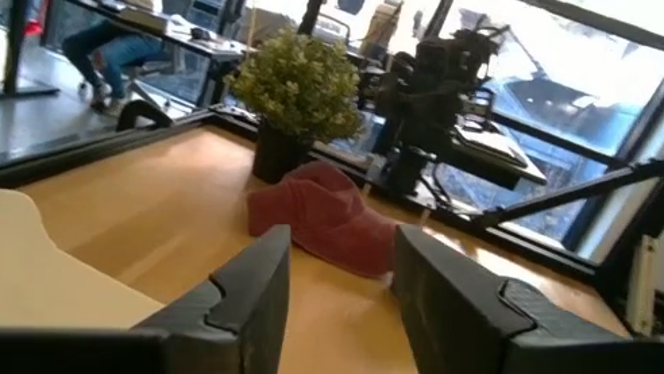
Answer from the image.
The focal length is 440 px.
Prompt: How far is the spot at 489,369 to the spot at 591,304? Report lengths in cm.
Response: 78.0 centimetres

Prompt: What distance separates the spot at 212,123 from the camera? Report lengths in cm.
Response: 82.1 centimetres

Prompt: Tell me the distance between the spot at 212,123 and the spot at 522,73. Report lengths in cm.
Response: 282.9 centimetres

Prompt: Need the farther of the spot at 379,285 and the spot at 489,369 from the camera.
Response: the spot at 379,285

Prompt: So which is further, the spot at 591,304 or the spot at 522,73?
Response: the spot at 522,73

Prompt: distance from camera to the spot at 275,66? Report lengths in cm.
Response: 57.6 centimetres

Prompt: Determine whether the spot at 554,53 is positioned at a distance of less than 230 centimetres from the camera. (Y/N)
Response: N

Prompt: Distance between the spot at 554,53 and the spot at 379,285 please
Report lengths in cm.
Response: 307.4 centimetres

